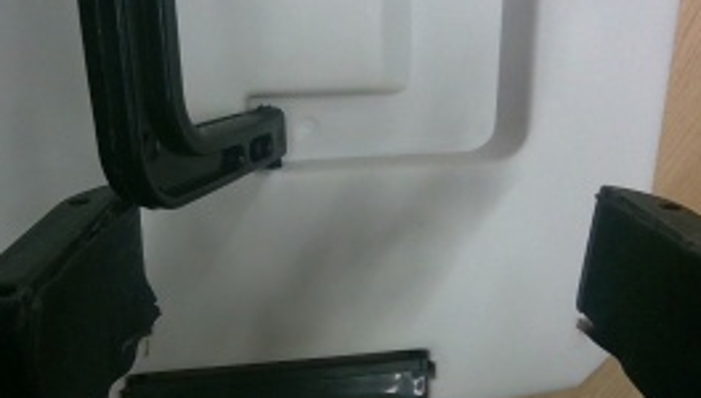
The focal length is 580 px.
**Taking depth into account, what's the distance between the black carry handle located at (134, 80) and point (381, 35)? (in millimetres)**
66 mm

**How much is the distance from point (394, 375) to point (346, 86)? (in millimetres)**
66 mm

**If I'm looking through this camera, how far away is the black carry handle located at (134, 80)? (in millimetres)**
62 mm

